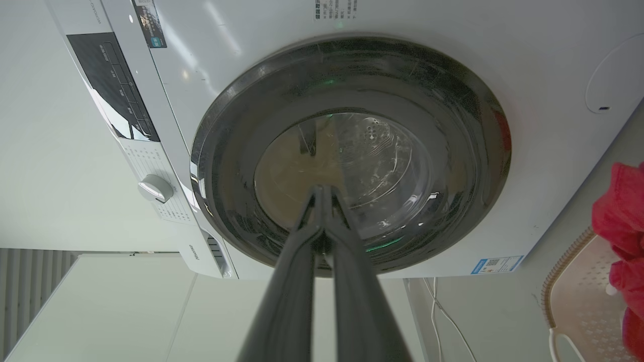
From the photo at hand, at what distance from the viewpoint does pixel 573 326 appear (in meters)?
0.382

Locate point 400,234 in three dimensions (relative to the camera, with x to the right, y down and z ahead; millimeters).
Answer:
(163, 110, 498)

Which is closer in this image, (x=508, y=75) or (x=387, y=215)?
(x=508, y=75)

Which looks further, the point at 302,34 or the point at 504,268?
the point at 504,268

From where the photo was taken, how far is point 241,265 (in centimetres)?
59.4

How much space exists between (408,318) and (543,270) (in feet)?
3.075

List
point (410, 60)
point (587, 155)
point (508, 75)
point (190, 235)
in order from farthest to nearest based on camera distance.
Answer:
1. point (190, 235)
2. point (587, 155)
3. point (508, 75)
4. point (410, 60)

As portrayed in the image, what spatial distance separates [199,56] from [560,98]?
506 mm

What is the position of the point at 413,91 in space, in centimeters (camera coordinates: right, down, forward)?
(10.9, -10.2, 28.8)

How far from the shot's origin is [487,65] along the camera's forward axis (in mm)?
314

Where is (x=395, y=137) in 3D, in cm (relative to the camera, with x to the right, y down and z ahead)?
(12.2, -6.7, 40.1)

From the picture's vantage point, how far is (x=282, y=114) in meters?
0.315

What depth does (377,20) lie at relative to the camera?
28.0 cm

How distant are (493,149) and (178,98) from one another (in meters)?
0.450

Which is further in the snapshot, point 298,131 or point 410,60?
point 298,131

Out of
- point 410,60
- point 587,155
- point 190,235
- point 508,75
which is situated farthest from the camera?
point 190,235

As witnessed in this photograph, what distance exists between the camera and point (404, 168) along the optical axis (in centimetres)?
43.2

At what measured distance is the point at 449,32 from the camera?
29.0 cm

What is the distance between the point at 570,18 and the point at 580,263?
342mm

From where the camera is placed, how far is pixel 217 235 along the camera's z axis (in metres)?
0.545

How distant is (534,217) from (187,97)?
0.687 m

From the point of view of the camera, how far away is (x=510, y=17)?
0.924 feet

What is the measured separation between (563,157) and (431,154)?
0.260m
